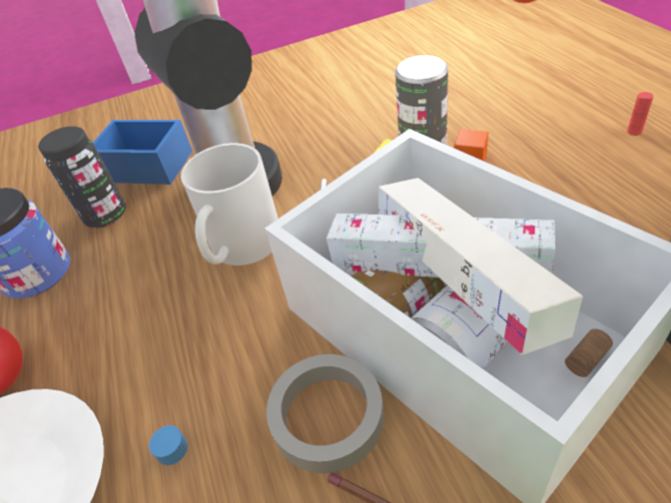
Query: Range to the can at 422,97?
[A] 65.8 cm
[B] 113.8 cm
Result: A
Query: Would you say the cylinder at 588,352 or pixel 523,73 is farther from the camera?
[A] the cylinder at 588,352
[B] pixel 523,73
Result: B
Query: From this vantage point, how far off is the mug at 231,207?
[A] 57.2 cm
[B] 89.6 cm
Result: A
Query: More than 20 cm between the camera and the cap at 168,445?
[A] Yes
[B] No
Result: A
Query: Range to pixel 281,345?
[A] 202.4 cm
[B] 54.6 cm
[C] 389.8 cm
[D] 105.1 cm
Result: B
Query: Pick the farther one: pixel 307,468 or pixel 625,90.
[A] pixel 625,90
[B] pixel 307,468
Result: A
